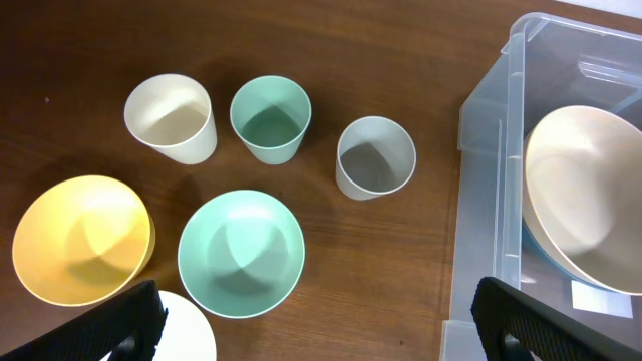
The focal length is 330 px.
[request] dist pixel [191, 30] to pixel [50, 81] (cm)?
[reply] 17.9
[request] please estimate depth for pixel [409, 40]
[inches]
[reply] 17.8
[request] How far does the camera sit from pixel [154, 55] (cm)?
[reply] 41.3
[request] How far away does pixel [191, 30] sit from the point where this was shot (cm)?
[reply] 42.7
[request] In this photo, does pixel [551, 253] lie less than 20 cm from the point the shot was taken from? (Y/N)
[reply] N
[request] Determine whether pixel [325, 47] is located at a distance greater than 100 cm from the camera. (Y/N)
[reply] N
